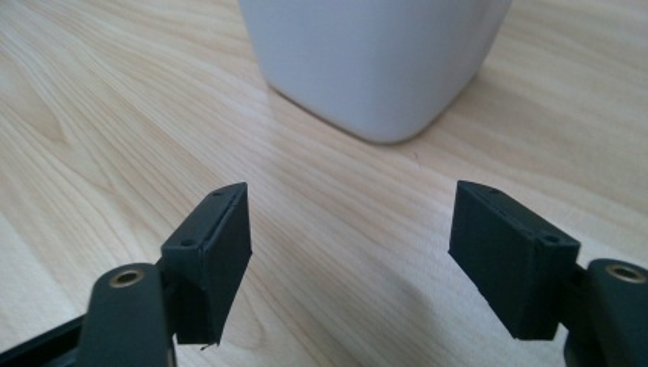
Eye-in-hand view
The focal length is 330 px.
Operator: Tell me the distance between the camera and the spot at pixel (x=590, y=291). In mm, please. Digits only.
Robot: 61
Operator: Quick one: the spot at pixel (x=537, y=158) or the spot at pixel (x=93, y=46), which is farther out from the camera?
Robot: spot at pixel (x=93, y=46)
Operator: need distance the spot at pixel (x=590, y=291) to the spot at pixel (x=579, y=309)
In mm, please. Digits only.
Robot: 5
Operator: Where along the depth axis is the spot at pixel (x=362, y=149), counting from the camera, in mm? Digits only.
Robot: 160
